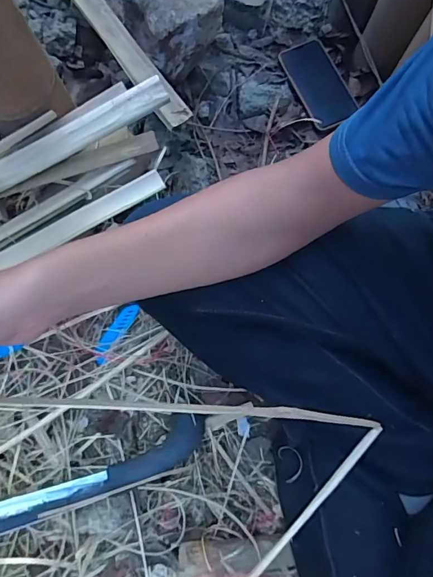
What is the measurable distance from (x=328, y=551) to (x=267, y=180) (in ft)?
1.345

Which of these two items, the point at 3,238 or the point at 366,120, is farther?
the point at 3,238

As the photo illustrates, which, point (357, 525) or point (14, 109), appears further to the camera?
point (357, 525)

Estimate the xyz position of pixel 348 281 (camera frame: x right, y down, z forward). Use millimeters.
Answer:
(127, -8, 411)

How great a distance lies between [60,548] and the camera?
598mm

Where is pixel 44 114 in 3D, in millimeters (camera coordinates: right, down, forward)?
(-195, -198, 469)

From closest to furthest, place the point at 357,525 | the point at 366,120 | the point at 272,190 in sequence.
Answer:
1. the point at 366,120
2. the point at 272,190
3. the point at 357,525

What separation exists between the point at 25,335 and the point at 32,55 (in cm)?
30.1

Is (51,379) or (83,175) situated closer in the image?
(83,175)

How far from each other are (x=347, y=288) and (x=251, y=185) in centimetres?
14.5

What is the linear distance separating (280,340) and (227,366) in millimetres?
69

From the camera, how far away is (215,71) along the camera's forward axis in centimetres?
65.7

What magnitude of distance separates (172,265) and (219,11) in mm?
478

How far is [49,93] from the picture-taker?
46.6 cm

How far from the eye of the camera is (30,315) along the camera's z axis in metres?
0.295

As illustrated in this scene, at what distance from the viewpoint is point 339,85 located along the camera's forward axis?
671mm

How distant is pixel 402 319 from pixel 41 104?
447 millimetres

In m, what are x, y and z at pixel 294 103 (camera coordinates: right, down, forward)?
(0.127, -0.303, 0.669)

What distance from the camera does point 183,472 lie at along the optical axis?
60.1cm

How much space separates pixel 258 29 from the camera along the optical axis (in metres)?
0.679

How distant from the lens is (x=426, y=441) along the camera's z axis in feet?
1.593

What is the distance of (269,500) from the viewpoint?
0.592 metres

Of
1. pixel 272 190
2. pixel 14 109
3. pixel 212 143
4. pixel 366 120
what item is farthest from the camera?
pixel 212 143
